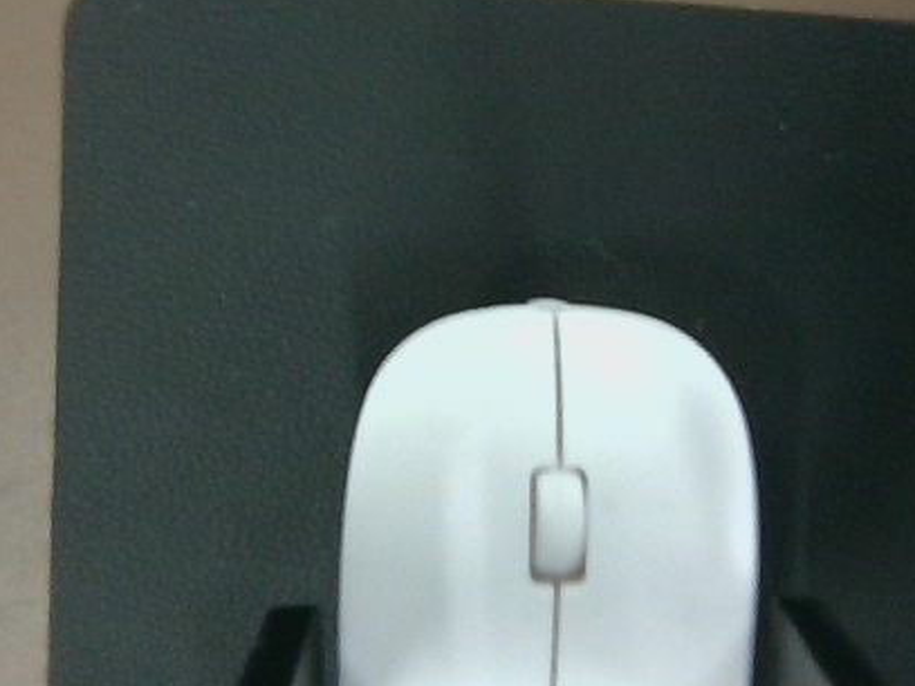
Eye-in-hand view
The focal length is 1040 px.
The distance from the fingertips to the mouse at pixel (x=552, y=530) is 34 millimeters.
